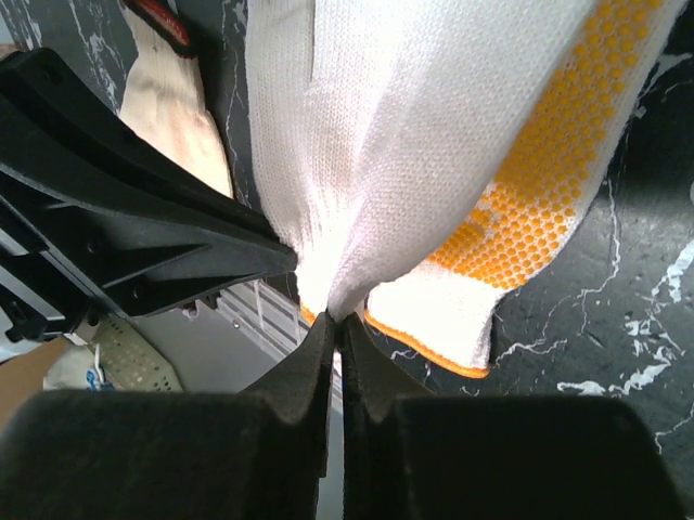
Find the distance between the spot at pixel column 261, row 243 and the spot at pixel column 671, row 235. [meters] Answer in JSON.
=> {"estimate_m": 0.14}
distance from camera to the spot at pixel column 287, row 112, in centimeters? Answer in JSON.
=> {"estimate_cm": 17}
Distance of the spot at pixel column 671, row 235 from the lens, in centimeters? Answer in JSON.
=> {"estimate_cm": 13}
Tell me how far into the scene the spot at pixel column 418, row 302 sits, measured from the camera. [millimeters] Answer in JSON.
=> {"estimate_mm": 210}
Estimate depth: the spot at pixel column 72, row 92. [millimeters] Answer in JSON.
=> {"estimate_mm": 156}
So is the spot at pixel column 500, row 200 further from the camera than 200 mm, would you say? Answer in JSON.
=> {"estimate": false}
